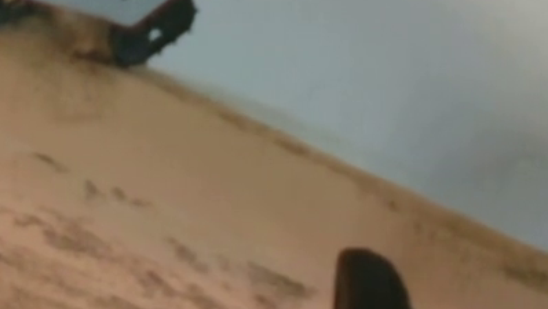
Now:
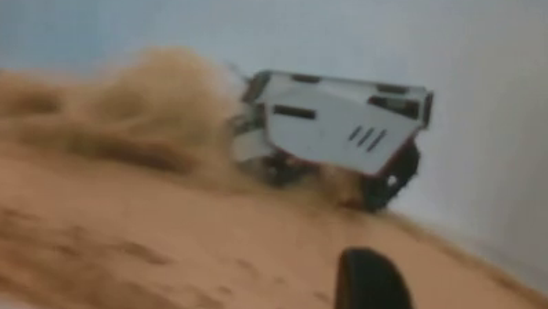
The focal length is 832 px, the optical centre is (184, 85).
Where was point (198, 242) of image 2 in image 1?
out of view
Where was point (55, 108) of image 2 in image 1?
out of view
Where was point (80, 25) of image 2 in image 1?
out of view
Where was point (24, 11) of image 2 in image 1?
out of view
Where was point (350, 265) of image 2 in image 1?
on the gripper
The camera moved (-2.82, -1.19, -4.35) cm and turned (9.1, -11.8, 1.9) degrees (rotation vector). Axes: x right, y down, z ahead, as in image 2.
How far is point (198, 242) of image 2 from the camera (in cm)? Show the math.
Match in image 1: out of view, so can't triangulate
Depth: about 21.1 cm
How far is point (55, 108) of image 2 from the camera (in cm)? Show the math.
Match in image 1: out of view, so can't triangulate
Depth: about 23.4 cm
